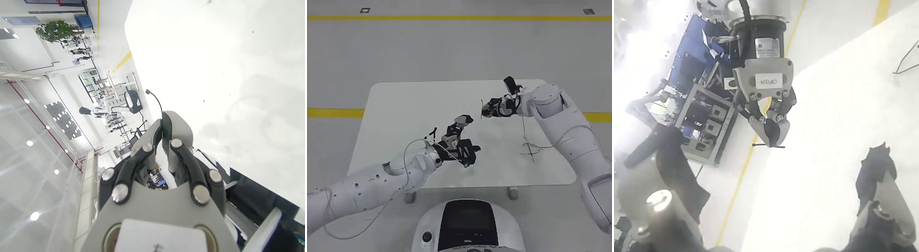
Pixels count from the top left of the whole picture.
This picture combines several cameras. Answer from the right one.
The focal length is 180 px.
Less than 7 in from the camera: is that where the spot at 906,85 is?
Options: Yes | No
No
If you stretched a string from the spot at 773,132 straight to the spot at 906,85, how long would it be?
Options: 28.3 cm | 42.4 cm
28.3 cm
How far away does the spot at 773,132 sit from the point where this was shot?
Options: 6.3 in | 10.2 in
10.2 in
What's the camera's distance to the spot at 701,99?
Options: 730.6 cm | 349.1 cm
349.1 cm
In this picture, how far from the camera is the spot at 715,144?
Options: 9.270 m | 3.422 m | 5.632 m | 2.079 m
3.422 m
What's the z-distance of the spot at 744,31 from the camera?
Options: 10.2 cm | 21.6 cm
21.6 cm
